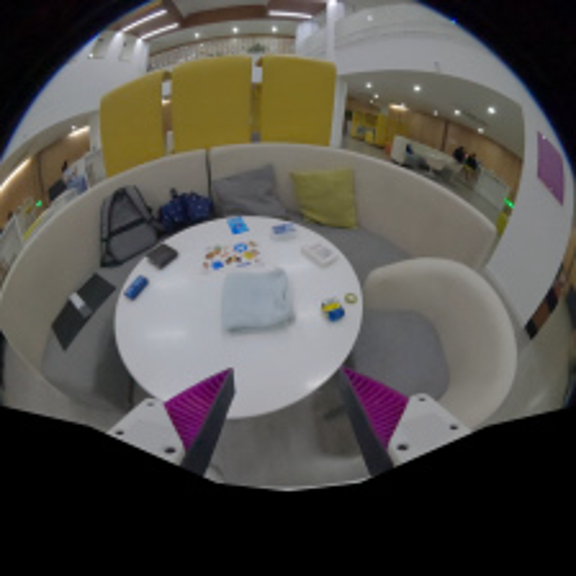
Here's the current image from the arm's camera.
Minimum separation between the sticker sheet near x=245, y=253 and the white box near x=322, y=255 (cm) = 14.2
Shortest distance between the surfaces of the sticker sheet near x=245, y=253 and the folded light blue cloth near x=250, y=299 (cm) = 5.3
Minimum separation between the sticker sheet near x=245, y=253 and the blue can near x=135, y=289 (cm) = 20.4
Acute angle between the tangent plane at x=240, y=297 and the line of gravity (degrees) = 86
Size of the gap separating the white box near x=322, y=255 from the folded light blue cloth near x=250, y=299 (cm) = 12.6
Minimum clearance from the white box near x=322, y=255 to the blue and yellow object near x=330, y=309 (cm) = 16.0
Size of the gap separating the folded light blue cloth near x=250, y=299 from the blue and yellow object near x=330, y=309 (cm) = 8.5
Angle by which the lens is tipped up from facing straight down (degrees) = 44
